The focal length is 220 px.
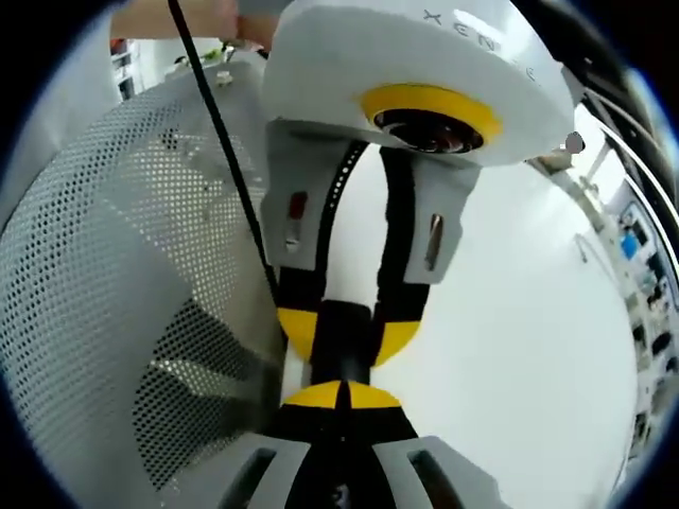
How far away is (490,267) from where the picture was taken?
0.214m

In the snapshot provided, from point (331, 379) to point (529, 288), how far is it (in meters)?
0.263

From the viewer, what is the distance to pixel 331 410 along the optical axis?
7.1cm

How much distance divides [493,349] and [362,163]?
269 millimetres

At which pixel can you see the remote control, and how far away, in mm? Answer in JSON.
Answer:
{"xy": [346, 358], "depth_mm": 127}

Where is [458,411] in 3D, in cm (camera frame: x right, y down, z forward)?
(9.0, 10.8, 13.0)

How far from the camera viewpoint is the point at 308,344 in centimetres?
12.1

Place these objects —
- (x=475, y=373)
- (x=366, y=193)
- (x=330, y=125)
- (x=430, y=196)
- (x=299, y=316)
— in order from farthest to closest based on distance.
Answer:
(x=366, y=193) > (x=475, y=373) > (x=299, y=316) > (x=430, y=196) > (x=330, y=125)

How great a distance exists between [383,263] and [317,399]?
7.2 cm

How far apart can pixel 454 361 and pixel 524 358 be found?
98 millimetres

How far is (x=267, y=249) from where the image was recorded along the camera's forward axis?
0.310 ft

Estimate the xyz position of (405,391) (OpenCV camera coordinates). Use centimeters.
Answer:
(4.5, 8.5, 13.7)

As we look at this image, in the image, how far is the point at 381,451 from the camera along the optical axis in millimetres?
46

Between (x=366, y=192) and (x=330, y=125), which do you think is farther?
(x=366, y=192)

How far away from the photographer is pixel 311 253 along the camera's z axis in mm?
96

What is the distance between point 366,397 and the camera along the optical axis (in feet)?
0.279

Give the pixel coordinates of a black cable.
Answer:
(218, 127)

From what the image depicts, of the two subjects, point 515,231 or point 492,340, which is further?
point 515,231

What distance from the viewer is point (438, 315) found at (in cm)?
17.3
